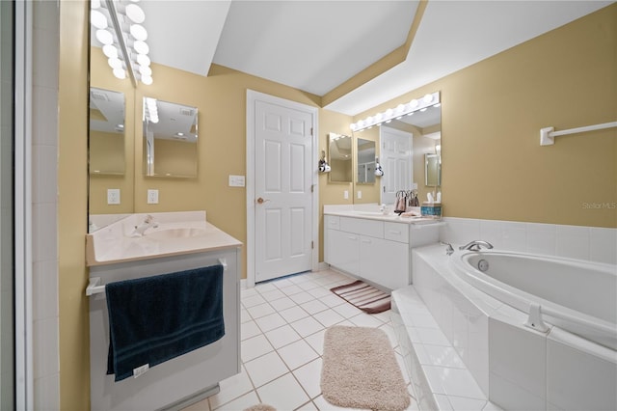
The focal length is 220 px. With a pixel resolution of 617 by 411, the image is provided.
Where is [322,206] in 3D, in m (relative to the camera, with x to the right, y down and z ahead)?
(0.19, 0.02, 3.04)

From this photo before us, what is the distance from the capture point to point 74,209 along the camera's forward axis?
75 cm

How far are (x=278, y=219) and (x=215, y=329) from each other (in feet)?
5.60

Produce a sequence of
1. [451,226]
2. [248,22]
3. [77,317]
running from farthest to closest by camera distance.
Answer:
[451,226]
[248,22]
[77,317]

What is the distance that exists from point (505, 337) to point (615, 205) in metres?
1.29

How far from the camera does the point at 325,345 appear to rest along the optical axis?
148cm

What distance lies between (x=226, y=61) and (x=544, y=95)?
273 centimetres

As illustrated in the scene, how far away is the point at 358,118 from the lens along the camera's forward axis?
3.23 meters

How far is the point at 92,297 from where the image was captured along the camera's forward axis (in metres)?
0.83

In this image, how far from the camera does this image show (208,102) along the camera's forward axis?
2246 mm

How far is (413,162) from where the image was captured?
8.32ft

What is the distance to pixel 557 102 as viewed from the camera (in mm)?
1530

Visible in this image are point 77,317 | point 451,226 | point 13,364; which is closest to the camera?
point 13,364

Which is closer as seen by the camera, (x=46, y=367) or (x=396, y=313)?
(x=46, y=367)

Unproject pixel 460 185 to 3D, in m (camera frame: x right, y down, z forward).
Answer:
(1.45, -0.19, 2.09)

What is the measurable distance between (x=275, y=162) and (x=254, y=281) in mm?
1410

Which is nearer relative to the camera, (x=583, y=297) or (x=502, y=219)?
(x=583, y=297)

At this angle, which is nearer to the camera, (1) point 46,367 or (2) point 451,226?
(1) point 46,367

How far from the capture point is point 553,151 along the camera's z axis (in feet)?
5.09

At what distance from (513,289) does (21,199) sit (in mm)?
1797

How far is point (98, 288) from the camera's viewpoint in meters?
0.80

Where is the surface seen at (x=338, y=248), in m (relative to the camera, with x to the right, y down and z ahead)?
(0.39, 0.55, 2.79)

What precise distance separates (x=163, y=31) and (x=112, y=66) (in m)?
0.63
